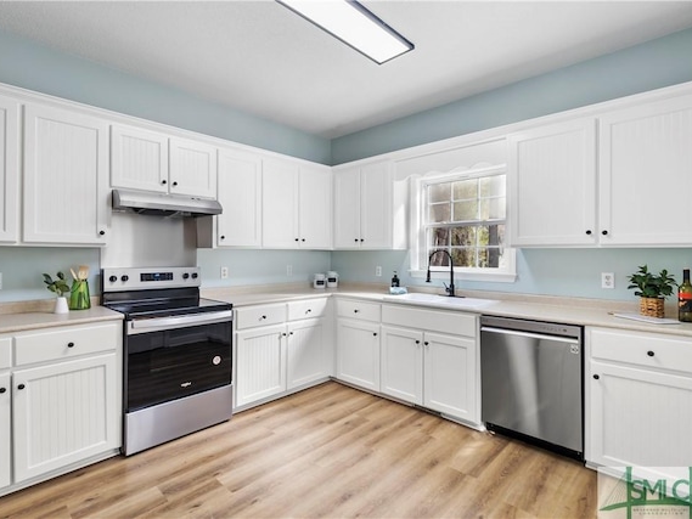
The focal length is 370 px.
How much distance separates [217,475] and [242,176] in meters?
2.34

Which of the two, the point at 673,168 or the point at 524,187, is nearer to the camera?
the point at 673,168

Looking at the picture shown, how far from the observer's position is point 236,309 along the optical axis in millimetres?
2969

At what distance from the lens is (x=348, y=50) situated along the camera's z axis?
8.84 ft

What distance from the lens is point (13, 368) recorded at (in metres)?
1.94

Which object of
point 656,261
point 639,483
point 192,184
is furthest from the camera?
point 192,184

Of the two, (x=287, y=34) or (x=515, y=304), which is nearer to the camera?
(x=287, y=34)

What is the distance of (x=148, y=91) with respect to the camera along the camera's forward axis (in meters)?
3.09

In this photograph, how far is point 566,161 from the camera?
103 inches

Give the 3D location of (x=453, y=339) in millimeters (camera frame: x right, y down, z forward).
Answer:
(812, 612, 2880)

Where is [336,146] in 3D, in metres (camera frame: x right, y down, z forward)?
(-0.13, -1.41, 4.67)

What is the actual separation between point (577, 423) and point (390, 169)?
2.50m

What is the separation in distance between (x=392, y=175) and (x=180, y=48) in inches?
80.6

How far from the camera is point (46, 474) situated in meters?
2.08

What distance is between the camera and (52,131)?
91.7 inches

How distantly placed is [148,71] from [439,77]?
2347 mm

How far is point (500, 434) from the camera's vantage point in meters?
2.72

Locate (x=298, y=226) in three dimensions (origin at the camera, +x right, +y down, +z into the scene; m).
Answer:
(-0.49, -0.34, 3.84)

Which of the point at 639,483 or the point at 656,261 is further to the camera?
the point at 656,261

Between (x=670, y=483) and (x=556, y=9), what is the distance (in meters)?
2.73

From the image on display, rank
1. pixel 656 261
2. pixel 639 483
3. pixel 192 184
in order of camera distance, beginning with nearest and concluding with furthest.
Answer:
pixel 639 483
pixel 656 261
pixel 192 184

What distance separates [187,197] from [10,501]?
6.98 feet

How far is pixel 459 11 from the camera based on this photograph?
2.29m
